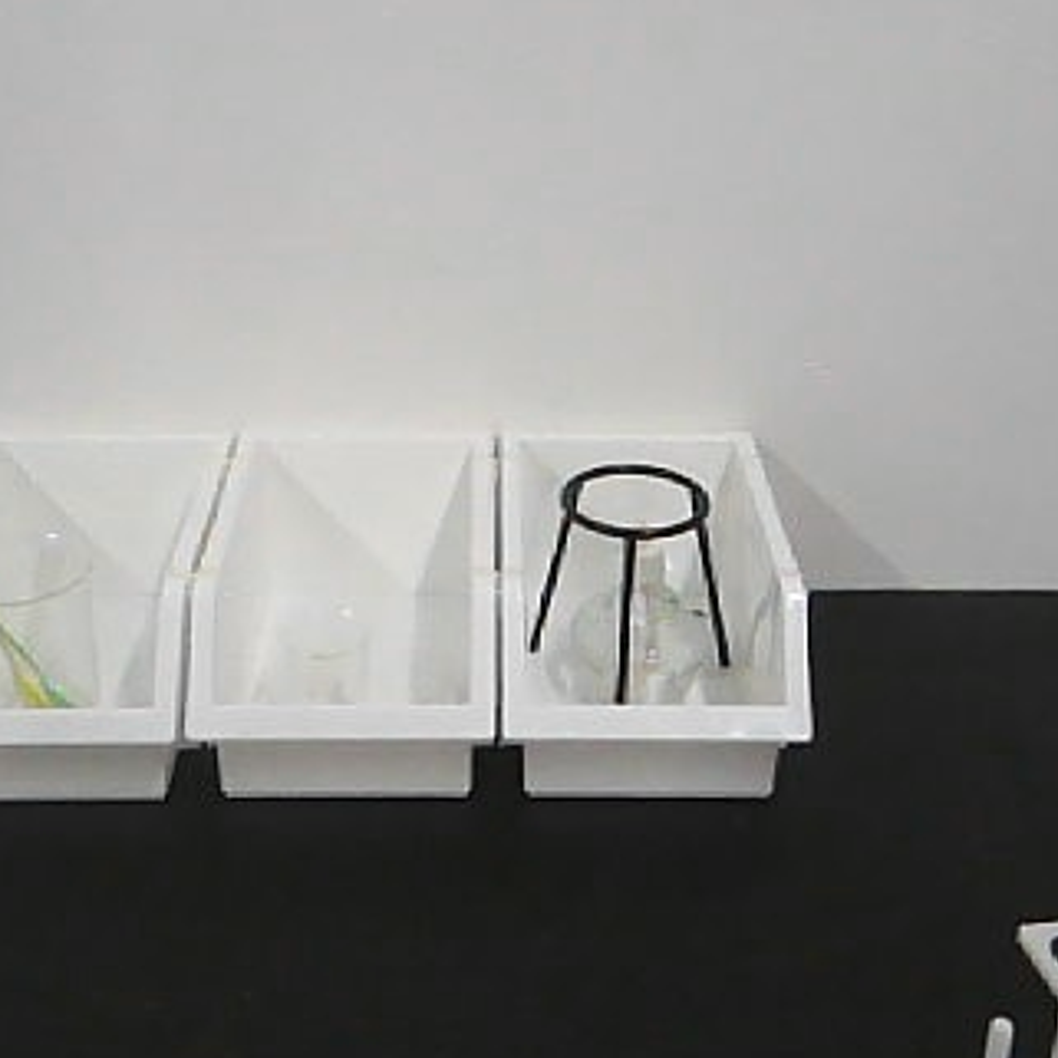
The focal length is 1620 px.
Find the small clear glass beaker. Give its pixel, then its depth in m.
(327, 637), 0.969 m
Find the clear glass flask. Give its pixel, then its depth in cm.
(670, 667), 91.1 cm
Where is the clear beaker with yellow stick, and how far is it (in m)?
(37, 617), 0.985 m
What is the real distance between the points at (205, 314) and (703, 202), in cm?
29.7
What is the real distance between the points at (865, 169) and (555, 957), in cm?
46.8
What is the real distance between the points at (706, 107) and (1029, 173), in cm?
19.1
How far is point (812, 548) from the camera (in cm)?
101.8
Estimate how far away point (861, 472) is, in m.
0.995
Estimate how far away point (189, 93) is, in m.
0.904
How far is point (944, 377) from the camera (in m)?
0.974
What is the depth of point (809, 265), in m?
0.944
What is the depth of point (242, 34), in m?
0.891
